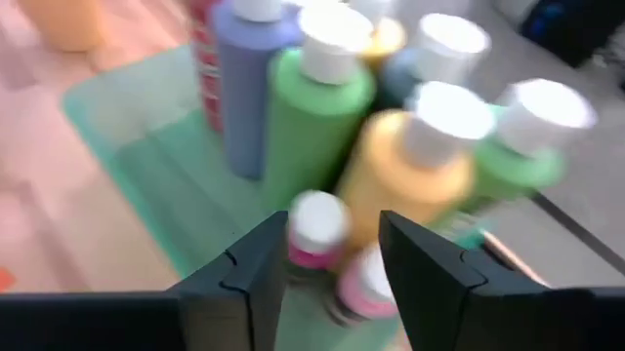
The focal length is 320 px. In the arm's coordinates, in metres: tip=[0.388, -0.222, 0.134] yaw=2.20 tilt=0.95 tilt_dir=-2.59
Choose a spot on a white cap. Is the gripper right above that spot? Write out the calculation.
White cap: pixel (548, 111)
Spot straight below the gripper: (302, 305)
Gap right in the image ~ 0.082 m
Gap up in the image ~ 0.043 m
Image right, in the arm's axes = (cos(yaw), sin(yaw)) = (cos(2.20), sin(2.20)) = (-0.589, 0.808)
Image up, in the arm's axes = (-sin(yaw), cos(yaw)) = (-0.808, -0.589)
Move = gap right * image right + gap up * image up = 0.082 * (-0.589, 0.808) + 0.043 * (-0.808, -0.589) = (-0.083, 0.041) m
New position = tip + move = (0.388, -0.222) + (-0.083, 0.041) = (0.305, -0.181) m
Distance to move = sqrt((-0.083)**2 + 0.041**2) = 0.093 m
Lined up (within 0.02 m)? 0.093 >= 0.02, so no
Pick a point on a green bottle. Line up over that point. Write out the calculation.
Green bottle: pixel (322, 82)
Spot straight below the gripper: (302, 305)
Gap right in the image ~ -0.006 m (measured in the arm's xy plane; from this camera angle, the point appears right of the landing spot)
Gap up in the image ~ 0.065 m
Image right, in the arm's axes = (cos(yaw), sin(yaw)) = (cos(2.20), sin(2.20)) = (-0.589, 0.808)
Image up, in the arm's axes = (-sin(yaw), cos(yaw)) = (-0.808, -0.589)
Move = gap right * image right + gap up * image up = -0.006 * (-0.589, 0.808) + 0.065 * (-0.808, -0.589) = (-0.049, -0.043) m
New position = tip + move = (0.388, -0.222) + (-0.049, -0.043) = (0.339, -0.265) m
Distance to move = sqrt((-0.049)**2 + (-0.043)**2) = 0.065 m
Lined up already (within 0.02 m)? 0.065 >= 0.02, so no
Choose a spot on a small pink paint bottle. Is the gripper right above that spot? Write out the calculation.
Small pink paint bottle: pixel (317, 214)
Spot straight below the gripper: (302, 305)
Gap right in the image ~ -0.002 m
Gap up in the image ~ 0.023 m
Image right, in the arm's axes = (cos(yaw), sin(yaw)) = (cos(2.20), sin(2.20)) = (-0.589, 0.808)
Image up, in the arm's axes = (-sin(yaw), cos(yaw)) = (-0.808, -0.589)
Move = gap right * image right + gap up * image up = -0.002 * (-0.589, 0.808) + 0.023 * (-0.808, -0.589) = (-0.017, -0.015) m
New position = tip + move = (0.388, -0.222) + (-0.017, -0.015) = (0.371, -0.237) m
Distance to move = sqrt((-0.017)**2 + (-0.015)**2) = 0.023 m
Lined up (within 0.02 m)? 0.023 >= 0.02, so no
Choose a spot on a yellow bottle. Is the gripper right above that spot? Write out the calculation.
Yellow bottle: pixel (408, 174)
Spot straight below the gripper: (302, 305)
Gap right in the image ~ 0.030 m
Gap up in the image ~ 0.025 m
Image right, in the arm's axes = (cos(yaw), sin(yaw)) = (cos(2.20), sin(2.20)) = (-0.589, 0.808)
Image up, in the arm's axes = (-sin(yaw), cos(yaw)) = (-0.808, -0.589)
Move = gap right * image right + gap up * image up = 0.030 * (-0.589, 0.808) + 0.025 * (-0.808, -0.589) = (-0.038, 0.010) m
New position = tip + move = (0.388, -0.222) + (-0.038, 0.010) = (0.350, -0.212) m
Distance to move = sqrt((-0.038)**2 + 0.010**2) = 0.039 m
Lined up (within 0.02 m)? 0.039 >= 0.02, so no
